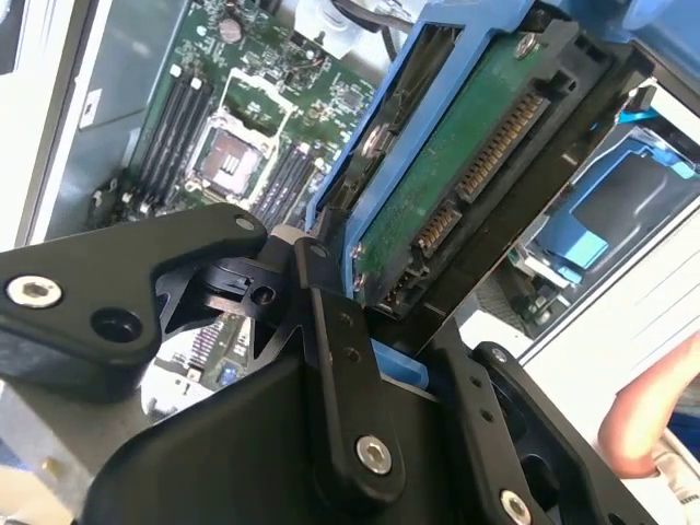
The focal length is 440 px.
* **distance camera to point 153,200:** 48.9 cm
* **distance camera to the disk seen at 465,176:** 9.6 cm
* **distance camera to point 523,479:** 7.7 cm
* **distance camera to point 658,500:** 80.4 cm
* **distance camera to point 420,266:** 10.3 cm
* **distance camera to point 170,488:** 5.5 cm
